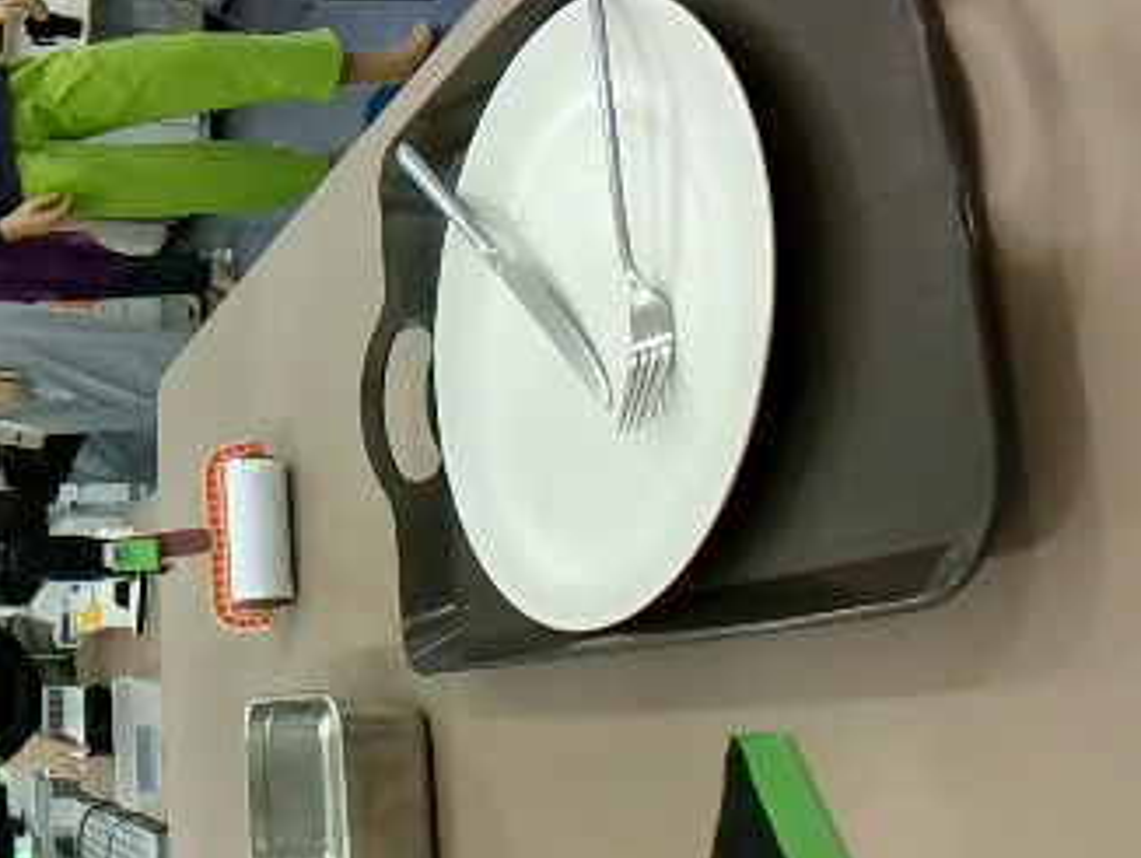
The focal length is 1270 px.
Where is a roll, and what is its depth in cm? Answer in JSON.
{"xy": [257, 485], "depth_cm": 88.9}
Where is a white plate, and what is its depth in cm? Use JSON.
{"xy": [582, 513], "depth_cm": 51.7}
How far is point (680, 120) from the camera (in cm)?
45.3
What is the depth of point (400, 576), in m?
0.686
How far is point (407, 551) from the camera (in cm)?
68.7
